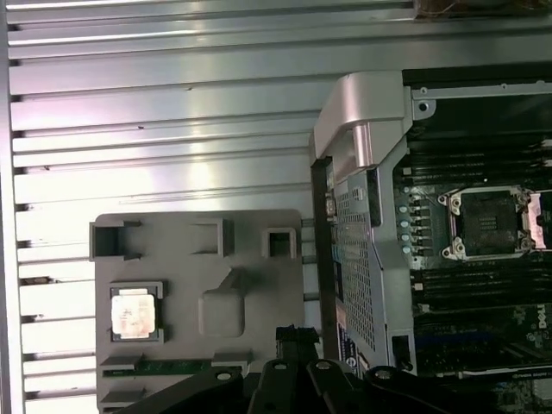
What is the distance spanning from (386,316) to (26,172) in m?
0.394

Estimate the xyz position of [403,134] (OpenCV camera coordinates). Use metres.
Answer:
(0.077, -0.047, 0.206)

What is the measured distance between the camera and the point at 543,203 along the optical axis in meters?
0.357

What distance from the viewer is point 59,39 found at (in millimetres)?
372

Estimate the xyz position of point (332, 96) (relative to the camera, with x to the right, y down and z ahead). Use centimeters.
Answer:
(3.9, -7.8, 23.2)

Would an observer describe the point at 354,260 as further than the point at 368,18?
No

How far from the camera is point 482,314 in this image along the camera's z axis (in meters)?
0.350

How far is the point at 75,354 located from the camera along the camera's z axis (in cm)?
35.9

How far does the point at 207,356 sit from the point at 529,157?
15.64 inches

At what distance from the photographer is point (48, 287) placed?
360 millimetres

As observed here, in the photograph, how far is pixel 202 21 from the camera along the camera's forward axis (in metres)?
0.377

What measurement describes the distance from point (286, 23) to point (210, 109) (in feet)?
0.424

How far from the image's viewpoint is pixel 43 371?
0.358 metres

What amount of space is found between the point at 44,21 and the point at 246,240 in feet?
1.080

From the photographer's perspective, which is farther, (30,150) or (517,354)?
(30,150)

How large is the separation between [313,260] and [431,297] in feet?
0.415

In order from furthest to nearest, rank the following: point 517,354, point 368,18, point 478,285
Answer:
point 368,18 → point 478,285 → point 517,354

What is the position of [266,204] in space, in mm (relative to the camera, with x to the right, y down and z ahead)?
(-10, -7, 369)

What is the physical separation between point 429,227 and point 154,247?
28.7 centimetres

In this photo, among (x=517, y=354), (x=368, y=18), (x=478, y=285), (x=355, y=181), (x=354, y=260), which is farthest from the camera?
(x=368, y=18)

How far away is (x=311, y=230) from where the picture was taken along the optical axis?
370mm

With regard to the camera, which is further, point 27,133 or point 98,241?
point 27,133

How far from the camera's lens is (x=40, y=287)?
14.17 inches
